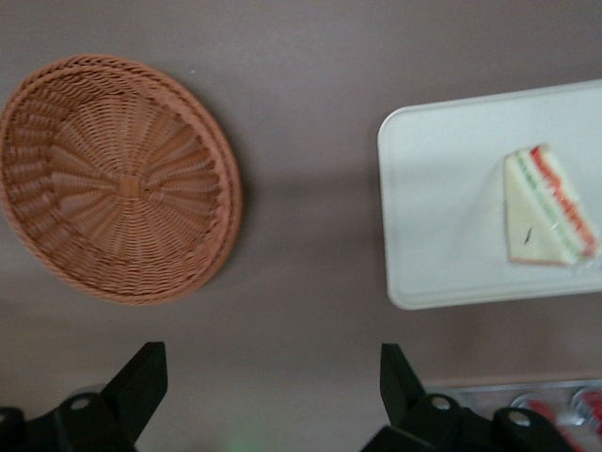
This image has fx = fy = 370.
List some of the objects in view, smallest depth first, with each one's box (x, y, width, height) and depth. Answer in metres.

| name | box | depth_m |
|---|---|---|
| white plastic tray | [378, 80, 224, 229] | 0.450 |
| round brown wicker basket | [0, 55, 242, 249] | 0.457 |

